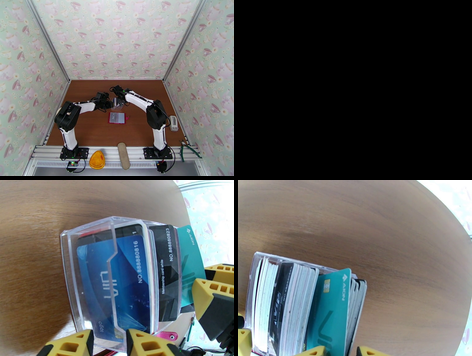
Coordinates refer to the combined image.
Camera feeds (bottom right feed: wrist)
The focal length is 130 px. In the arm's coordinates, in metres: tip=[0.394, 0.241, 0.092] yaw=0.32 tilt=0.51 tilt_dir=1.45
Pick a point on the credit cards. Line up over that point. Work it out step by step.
Credit cards: at (296, 303)
Spot straight below the gripper: (350, 347)
Gap right in the image ≈ -0.038 m
Gap up in the image ≈ 0.033 m
Image right, in the arm's axes = (cos(yaw), sin(yaw)) = (cos(0.32), sin(0.32)) = (0.949, 0.315)
Image up, in the arm's axes = (-sin(yaw), cos(yaw)) = (-0.315, 0.949)
Move = gap right × image right + gap up × image up = -0.038 × (0.949, 0.315) + 0.033 × (-0.315, 0.949) = (-0.046, 0.019) m
New position = tip + move = (0.394, 0.241) + (-0.046, 0.019) = (0.348, 0.260) m
Distance to move = √((-0.046)² + 0.019²) = 0.050 m
Already lined up (within 0.02 m)? 0.050 ≥ 0.02, so no
